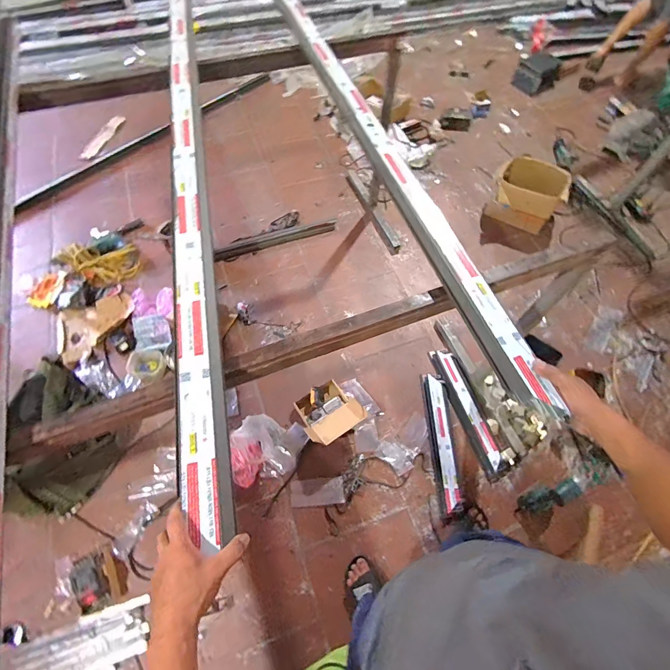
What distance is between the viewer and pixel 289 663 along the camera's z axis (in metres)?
1.11

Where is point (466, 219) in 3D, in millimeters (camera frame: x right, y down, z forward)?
(732, -647, 2068)

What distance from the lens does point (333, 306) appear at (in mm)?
1708

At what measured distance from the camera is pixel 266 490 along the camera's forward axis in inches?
52.26

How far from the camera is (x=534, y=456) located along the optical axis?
4.707ft

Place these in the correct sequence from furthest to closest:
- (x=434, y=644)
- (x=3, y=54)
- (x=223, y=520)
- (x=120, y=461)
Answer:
(x=120, y=461) > (x=3, y=54) > (x=223, y=520) > (x=434, y=644)

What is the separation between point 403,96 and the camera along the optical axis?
2.38 meters

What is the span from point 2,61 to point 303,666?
194.8cm

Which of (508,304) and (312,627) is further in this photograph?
(508,304)

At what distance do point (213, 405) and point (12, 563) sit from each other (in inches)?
45.63

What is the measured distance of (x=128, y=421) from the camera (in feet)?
2.23

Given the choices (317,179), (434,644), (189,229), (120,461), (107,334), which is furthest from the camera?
(317,179)

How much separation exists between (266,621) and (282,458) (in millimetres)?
490

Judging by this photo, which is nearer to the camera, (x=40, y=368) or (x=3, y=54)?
(x=3, y=54)

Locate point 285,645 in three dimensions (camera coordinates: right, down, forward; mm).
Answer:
(-152, 949, 1131)

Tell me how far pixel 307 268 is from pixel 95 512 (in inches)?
53.05

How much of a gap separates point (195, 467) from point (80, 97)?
1.79 metres

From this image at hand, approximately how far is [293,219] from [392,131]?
0.80 metres

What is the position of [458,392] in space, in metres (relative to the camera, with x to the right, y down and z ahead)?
(0.511, 0.237, 1.533)

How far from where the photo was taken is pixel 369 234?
198.9cm

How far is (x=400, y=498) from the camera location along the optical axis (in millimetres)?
1347

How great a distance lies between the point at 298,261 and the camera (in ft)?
6.29

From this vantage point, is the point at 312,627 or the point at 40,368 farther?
the point at 40,368
